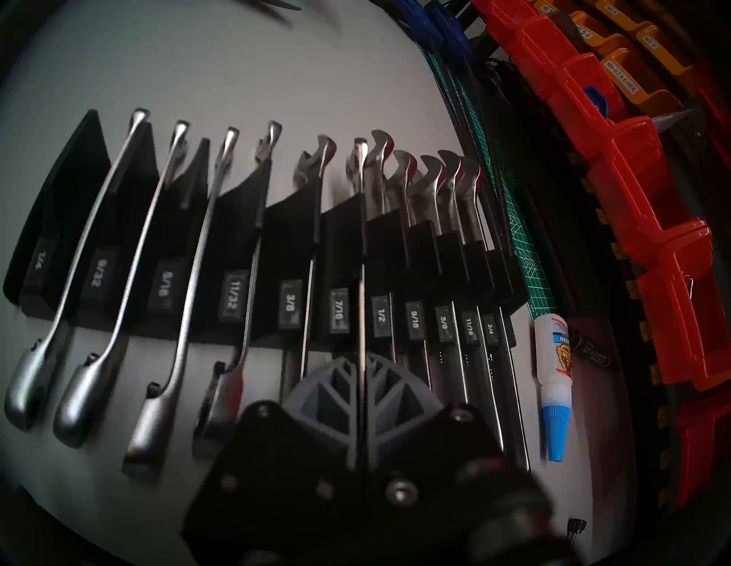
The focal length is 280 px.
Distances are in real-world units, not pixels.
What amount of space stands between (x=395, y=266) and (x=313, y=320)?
0.132 ft

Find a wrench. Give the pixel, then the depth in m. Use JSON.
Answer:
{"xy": [362, 304], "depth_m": 0.110}

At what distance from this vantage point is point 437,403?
7.9cm

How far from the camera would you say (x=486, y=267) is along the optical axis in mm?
139

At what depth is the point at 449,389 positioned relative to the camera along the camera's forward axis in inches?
5.03

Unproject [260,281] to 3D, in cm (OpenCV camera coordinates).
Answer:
(-3.7, 0.0, 10.1)

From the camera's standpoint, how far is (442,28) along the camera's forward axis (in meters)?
0.354

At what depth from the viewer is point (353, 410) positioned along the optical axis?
0.078 metres

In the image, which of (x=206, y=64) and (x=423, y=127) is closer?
(x=206, y=64)

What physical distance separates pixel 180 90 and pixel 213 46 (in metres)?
0.056

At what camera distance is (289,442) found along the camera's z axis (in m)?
0.061

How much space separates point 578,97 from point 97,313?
1.179 feet

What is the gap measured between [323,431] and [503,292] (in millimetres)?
117

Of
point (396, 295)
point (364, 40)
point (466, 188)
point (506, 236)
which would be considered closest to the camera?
point (396, 295)

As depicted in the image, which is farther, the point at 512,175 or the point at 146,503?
the point at 512,175

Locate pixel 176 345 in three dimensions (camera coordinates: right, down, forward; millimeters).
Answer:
(-58, 20, 82)

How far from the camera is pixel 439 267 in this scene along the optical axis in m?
0.123

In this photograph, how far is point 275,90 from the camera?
162 mm
